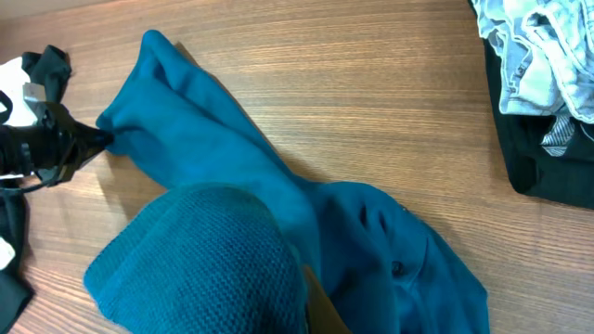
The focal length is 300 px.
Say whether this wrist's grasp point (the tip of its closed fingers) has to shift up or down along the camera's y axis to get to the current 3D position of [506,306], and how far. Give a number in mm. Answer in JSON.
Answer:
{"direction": "down", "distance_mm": 90}

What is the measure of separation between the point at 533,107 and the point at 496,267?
0.479ft

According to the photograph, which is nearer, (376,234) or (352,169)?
(376,234)

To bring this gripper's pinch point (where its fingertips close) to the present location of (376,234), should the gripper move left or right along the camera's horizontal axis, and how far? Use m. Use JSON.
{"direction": "right", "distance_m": 0.083}

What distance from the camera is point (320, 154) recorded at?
36.0 centimetres

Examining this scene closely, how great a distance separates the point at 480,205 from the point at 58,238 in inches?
22.76

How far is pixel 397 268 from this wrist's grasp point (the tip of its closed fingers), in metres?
0.227

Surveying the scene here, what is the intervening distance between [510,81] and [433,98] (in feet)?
0.266

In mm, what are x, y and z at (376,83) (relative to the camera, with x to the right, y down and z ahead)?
(99, -99, 361)

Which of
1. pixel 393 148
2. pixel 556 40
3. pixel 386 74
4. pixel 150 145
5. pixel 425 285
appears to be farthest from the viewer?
pixel 150 145

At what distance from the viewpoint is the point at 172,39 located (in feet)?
1.636

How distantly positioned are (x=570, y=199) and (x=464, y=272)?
0.344ft

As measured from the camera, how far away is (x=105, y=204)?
1.476 ft

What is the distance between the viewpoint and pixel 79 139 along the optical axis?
38.1 centimetres

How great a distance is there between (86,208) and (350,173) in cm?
40.5

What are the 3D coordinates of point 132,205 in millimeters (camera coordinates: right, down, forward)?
(-233, 56, 432)

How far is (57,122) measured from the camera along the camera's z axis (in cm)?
36.4

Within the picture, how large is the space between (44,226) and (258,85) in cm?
41.6

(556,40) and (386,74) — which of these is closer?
(556,40)

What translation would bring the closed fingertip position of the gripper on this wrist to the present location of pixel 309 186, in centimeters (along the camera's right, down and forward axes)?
(1.8, -1.2, 25.2)

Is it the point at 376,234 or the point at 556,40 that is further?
the point at 376,234

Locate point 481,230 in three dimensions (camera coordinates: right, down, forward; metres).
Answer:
(0.180, 0.061, 0.286)

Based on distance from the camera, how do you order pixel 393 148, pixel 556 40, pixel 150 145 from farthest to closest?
pixel 150 145
pixel 393 148
pixel 556 40

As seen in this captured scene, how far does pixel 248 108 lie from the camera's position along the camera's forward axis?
0.412 m

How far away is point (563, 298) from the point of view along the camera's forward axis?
25.4 cm

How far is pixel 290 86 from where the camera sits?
0.399 metres

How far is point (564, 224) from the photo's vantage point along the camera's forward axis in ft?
0.876
